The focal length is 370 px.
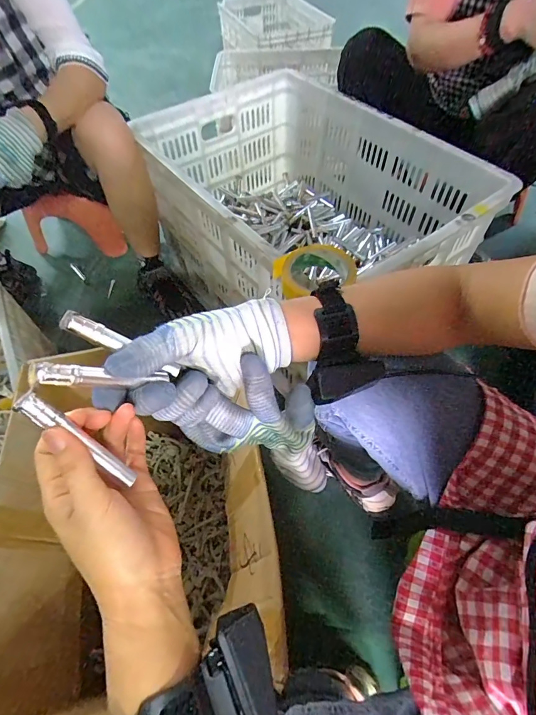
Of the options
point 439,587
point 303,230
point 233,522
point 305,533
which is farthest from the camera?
point 303,230

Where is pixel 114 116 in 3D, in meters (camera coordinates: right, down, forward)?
(-0.289, -0.451, 0.701)

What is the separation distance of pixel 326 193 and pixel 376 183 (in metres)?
0.169

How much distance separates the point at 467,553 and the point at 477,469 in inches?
3.47

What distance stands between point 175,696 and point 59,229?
1.314m

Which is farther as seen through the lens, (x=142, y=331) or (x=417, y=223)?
(x=142, y=331)

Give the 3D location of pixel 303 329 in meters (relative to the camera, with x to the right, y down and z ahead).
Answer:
(0.031, -0.025, 0.333)

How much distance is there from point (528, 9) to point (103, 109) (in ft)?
2.362

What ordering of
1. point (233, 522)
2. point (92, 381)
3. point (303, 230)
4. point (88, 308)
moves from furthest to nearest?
point (88, 308) → point (303, 230) → point (233, 522) → point (92, 381)

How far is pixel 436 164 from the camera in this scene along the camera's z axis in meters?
0.743

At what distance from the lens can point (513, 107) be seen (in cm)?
71.0

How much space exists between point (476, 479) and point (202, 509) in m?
0.456

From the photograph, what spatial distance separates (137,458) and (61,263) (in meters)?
1.083

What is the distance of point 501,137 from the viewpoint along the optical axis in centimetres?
75.6

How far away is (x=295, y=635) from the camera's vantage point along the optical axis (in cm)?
61.1

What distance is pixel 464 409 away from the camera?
1.218ft

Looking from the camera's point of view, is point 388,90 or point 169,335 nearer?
point 169,335

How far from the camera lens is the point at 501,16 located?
626mm

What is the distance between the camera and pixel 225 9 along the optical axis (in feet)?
4.842

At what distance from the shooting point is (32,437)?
42.6 centimetres

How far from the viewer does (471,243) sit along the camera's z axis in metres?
0.708

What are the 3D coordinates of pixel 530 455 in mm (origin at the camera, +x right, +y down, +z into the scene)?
(265, 99, 376)

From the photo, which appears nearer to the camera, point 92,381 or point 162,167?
point 92,381
